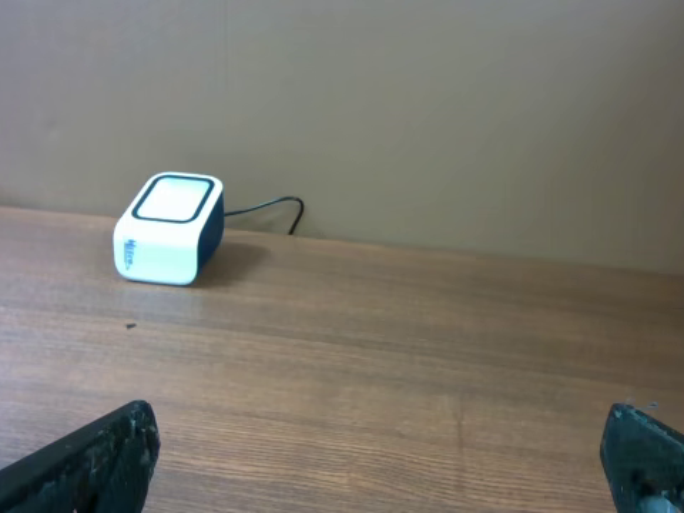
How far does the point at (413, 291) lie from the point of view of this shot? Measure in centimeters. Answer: 52.1
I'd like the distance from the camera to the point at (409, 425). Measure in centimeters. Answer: 33.9
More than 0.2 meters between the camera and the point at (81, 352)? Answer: Yes.
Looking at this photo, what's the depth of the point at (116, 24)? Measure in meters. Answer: 0.567
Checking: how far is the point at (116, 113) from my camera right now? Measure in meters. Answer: 0.612
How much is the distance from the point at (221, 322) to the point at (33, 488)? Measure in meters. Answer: 0.389
